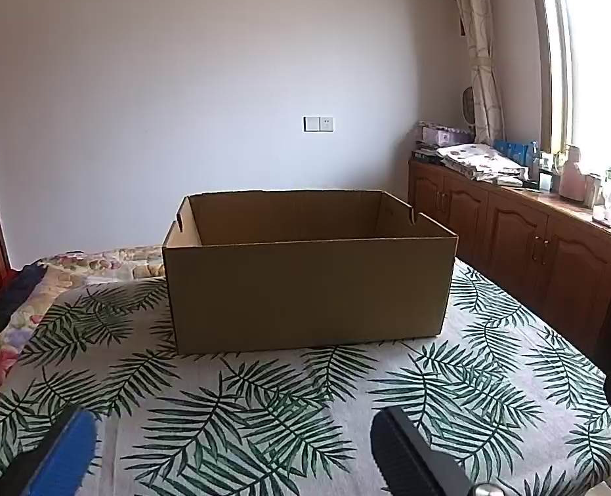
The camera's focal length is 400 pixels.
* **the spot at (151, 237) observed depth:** 7.2ft
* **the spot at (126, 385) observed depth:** 1.1ft
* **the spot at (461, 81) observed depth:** 7.8ft
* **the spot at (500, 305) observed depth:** 1.8ft
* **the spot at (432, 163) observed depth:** 7.4ft
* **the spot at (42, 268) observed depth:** 3.8ft
